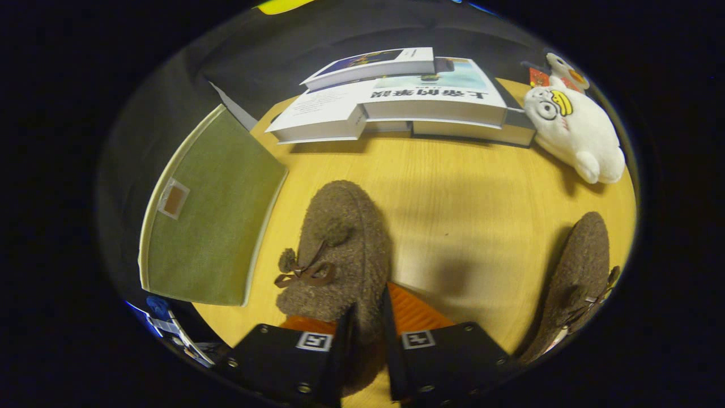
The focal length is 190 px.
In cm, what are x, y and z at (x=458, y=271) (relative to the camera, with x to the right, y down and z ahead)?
(8.1, 6.2, 14.8)

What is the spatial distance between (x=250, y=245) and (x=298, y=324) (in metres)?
0.190

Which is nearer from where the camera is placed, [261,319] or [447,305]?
[447,305]

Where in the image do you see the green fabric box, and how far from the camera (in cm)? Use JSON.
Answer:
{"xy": [209, 209], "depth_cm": 15.5}

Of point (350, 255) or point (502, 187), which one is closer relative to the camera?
point (350, 255)

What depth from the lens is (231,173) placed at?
7.05 inches

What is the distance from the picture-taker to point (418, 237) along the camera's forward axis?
0.574 feet

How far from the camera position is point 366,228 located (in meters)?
0.138

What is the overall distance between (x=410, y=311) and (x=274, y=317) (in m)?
0.187

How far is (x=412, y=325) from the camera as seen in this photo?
0.257ft

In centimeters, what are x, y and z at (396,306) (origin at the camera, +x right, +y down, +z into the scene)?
(1.7, 6.7, 10.0)

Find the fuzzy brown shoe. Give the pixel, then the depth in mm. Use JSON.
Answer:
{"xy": [340, 249], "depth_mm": 129}

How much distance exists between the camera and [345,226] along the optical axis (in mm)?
137

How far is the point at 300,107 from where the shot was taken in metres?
0.238

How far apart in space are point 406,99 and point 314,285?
21.7 centimetres

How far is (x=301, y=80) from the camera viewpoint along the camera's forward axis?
455mm

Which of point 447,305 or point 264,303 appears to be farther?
point 264,303

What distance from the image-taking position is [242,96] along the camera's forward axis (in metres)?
0.537

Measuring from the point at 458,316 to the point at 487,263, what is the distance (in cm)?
6.2
